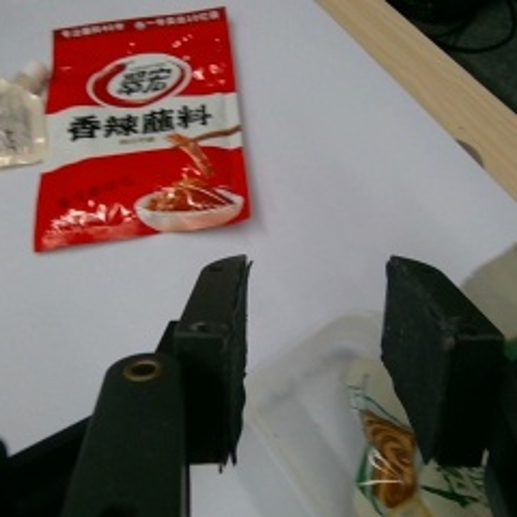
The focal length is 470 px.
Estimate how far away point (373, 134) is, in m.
0.383
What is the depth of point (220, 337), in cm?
7.1
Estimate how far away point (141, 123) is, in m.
0.370
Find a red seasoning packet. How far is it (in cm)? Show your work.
Pixel: (145, 177)
Opposite edges: (52, 139), (238, 116)
Apparent size = √((238 − 52)² + (139 − 116)²) = 187 px
Actual size ≈ 14.7 cm
Distance = focal length × actual size ÷ apparent size = 470 × 14.7 ÷ 187 = 36.9 cm
